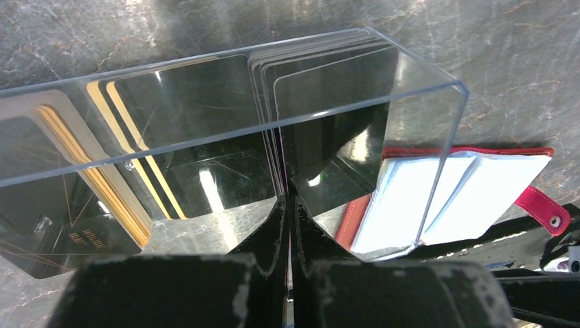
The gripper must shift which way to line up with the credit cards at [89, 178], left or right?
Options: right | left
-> left
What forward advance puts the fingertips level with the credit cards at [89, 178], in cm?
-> 0.8 centimeters.
